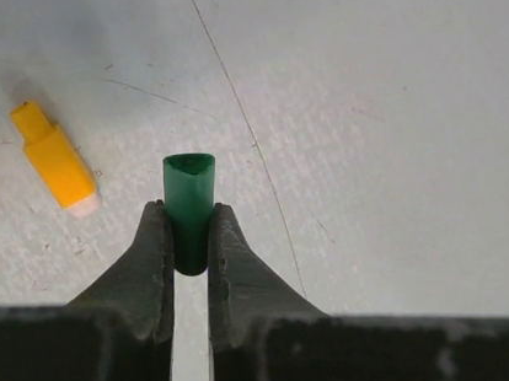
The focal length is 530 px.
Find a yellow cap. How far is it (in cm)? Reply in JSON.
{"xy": [52, 153], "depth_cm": 16.5}
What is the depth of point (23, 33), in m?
0.159
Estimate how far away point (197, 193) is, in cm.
12.5
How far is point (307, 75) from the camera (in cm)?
18.4
